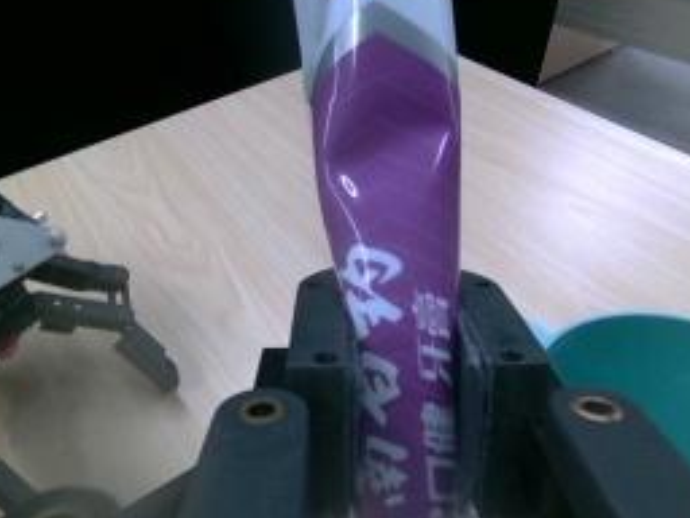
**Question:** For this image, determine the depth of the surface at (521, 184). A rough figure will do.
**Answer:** approximately 44cm

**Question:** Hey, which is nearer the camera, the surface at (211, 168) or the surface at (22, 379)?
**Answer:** the surface at (22, 379)

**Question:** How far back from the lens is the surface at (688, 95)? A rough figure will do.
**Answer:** approximately 180cm

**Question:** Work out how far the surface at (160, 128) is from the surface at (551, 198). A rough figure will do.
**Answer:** approximately 37cm

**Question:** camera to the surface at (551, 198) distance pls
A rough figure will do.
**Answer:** approximately 42cm

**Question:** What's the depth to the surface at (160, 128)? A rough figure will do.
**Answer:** approximately 57cm

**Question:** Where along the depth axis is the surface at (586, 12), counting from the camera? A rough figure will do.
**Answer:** approximately 163cm

